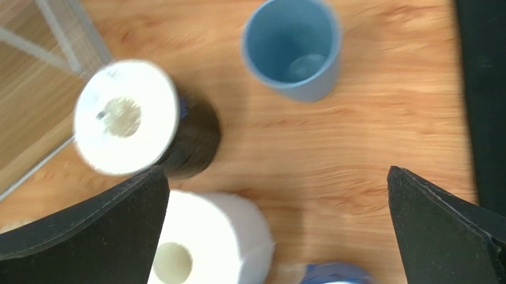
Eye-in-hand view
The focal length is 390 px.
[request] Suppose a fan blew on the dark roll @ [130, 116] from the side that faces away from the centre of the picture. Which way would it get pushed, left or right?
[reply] right
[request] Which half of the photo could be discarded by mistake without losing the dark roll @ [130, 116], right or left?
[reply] right
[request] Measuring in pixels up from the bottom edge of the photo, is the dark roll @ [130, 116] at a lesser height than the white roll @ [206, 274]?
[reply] no
